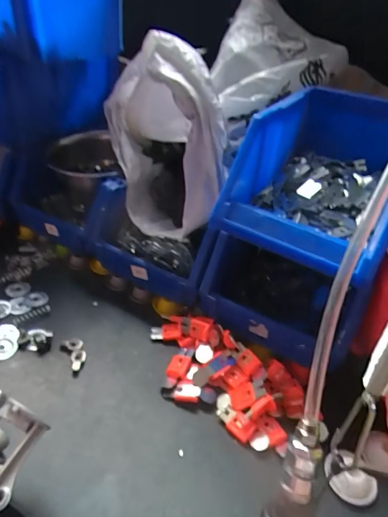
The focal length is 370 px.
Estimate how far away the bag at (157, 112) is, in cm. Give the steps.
Endpoints: (148, 31), (194, 231)
Real size ≈ 32.4 cm
Apparent size = sqrt((194 - 148)^2 + (231 - 31)^2) = 205 px
Depth = focal length * real size / apparent size = 370 * 32.4 / 205 = 58.5 cm
